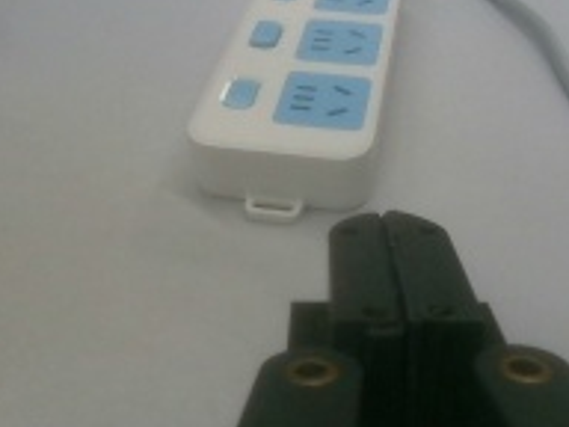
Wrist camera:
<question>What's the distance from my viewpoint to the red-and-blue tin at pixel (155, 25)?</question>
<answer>This photo doesn't show any red-and-blue tin.</answer>
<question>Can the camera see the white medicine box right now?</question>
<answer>nope</answer>
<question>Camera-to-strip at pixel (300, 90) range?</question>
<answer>It's roughly 258 mm from the lens.</answer>
